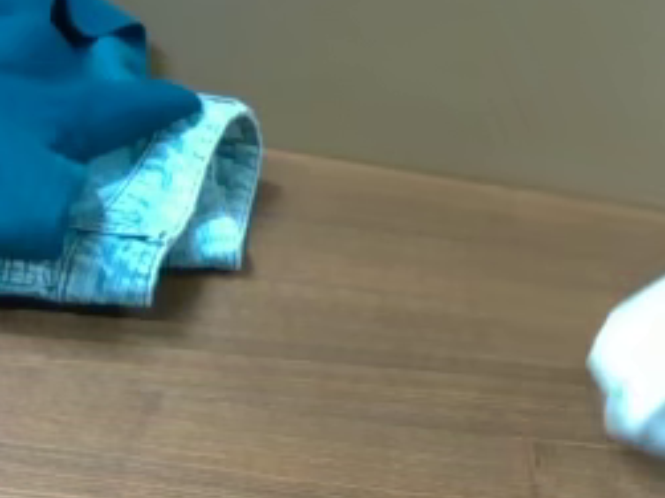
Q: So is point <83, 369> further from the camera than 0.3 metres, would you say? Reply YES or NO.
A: YES
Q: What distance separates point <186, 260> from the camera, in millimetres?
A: About 458 millimetres
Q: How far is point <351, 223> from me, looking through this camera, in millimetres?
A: About 536 millimetres
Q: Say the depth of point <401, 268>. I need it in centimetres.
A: About 49.3 centimetres
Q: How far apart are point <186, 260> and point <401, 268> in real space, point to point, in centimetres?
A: About 11.8 centimetres
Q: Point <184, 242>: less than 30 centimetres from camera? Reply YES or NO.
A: NO
